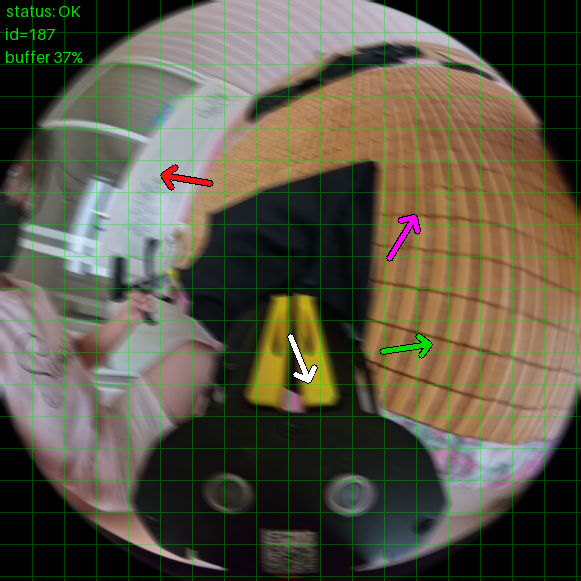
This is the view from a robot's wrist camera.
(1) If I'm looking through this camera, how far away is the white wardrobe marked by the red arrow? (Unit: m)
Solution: Around 0.722 m
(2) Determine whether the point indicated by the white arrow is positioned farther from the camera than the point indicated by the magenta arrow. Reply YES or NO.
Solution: NO
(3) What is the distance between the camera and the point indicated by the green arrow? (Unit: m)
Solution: Around 0.111 m
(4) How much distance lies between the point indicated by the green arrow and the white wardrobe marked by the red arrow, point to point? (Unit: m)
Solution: Around 1.378 m
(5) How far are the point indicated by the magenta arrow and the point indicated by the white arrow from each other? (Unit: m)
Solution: Around 0.176 m
